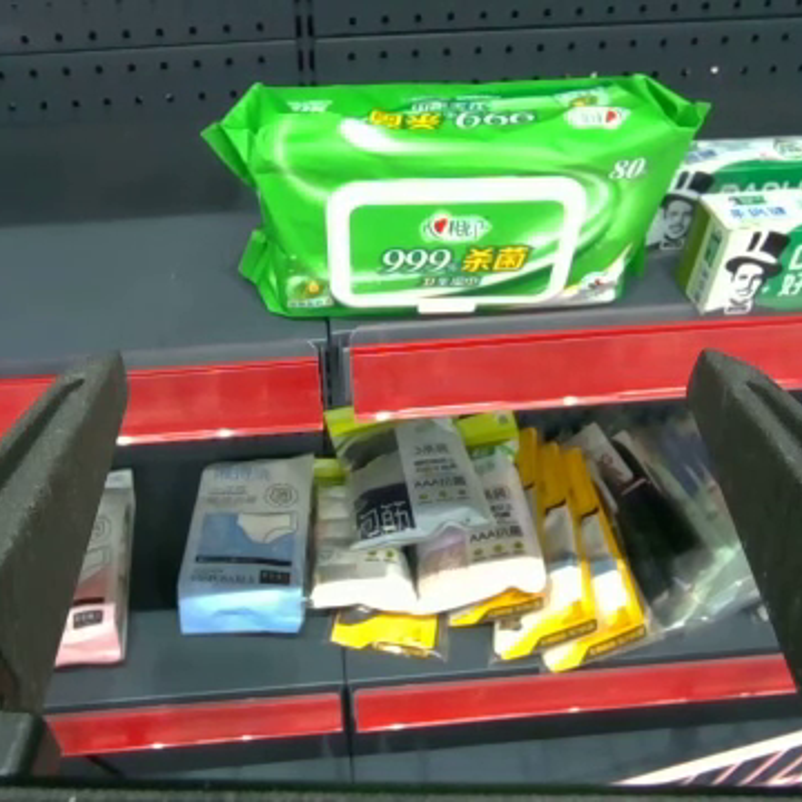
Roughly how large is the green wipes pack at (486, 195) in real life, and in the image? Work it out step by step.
Physical size ≈ 15.3 cm
Edge pixels: (261, 201), (662, 191)
Apparent size = √((662 − 261)² + (201 − 191)²) = 401 px
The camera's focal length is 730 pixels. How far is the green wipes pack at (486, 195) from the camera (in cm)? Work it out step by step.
Distance from the camera = focal length × physical size / apparent size = 730 × 15.3 / 401 = 27.9 cm
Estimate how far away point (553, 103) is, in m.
0.280
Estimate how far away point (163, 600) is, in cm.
70.5
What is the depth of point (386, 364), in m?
0.310
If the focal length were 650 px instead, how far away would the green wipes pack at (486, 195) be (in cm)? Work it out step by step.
Distance from the camera = focal length × physical size / apparent size = 650 × 15.3 / 401 = 24.8 cm
